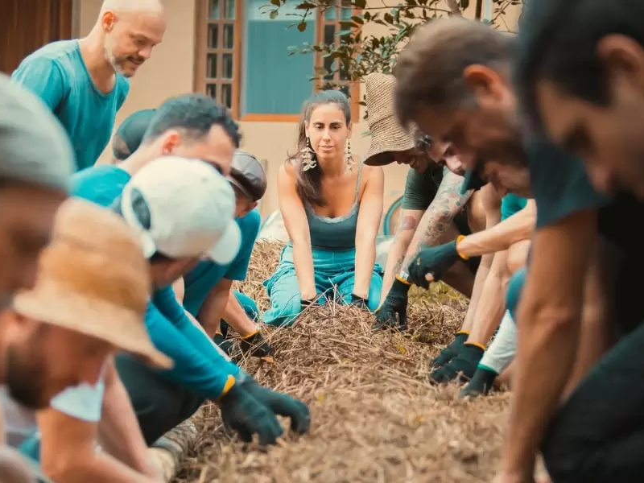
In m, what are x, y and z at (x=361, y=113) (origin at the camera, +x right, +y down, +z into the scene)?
(0.31, -1.00, 6.59)

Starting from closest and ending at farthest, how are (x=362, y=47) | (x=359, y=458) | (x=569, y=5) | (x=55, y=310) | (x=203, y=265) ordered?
(x=569, y=5)
(x=55, y=310)
(x=359, y=458)
(x=203, y=265)
(x=362, y=47)

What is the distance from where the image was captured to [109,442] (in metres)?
1.66

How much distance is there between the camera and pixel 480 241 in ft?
8.42

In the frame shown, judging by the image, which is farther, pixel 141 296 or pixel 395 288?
pixel 395 288

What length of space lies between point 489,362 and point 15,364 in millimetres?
1410

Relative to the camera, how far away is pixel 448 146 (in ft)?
6.04

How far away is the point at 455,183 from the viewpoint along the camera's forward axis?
3.19 m

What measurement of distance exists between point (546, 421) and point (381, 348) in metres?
1.44

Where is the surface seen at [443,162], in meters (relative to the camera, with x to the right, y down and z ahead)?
(0.33, -0.22, 2.29)

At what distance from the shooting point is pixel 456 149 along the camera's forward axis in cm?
155

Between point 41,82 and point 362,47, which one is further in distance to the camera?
point 362,47

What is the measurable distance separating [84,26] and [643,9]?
261 inches

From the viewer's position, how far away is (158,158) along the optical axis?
1.75 meters

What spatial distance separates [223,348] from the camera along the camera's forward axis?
301 cm

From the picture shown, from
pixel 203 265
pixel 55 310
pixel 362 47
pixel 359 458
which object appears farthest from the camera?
pixel 362 47

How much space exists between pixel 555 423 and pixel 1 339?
2.80ft

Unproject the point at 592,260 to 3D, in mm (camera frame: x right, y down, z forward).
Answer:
(488, 34, 1515)

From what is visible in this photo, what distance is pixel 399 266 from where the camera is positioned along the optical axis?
3.54 meters

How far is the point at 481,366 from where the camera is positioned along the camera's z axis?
90.0 inches

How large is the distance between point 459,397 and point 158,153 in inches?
39.3

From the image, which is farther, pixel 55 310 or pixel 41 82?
pixel 41 82

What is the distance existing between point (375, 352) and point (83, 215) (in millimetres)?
1599
